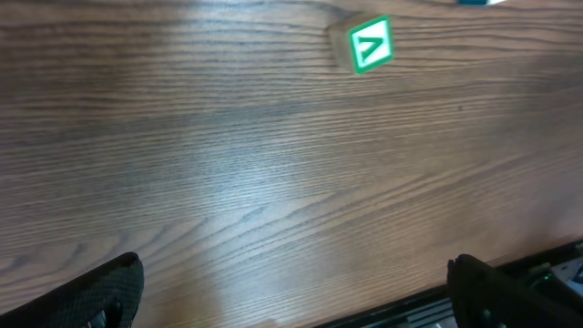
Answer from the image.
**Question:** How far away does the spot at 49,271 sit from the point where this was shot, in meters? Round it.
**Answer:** ~0.23 m

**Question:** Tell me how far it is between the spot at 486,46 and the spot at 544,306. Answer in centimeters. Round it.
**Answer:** ~26 cm

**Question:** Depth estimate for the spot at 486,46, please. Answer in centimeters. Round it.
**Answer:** ~25 cm

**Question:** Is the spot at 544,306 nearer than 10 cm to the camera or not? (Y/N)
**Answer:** Y

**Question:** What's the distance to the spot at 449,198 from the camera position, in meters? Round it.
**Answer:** ~0.34 m

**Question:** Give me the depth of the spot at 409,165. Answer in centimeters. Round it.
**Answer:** ~29 cm

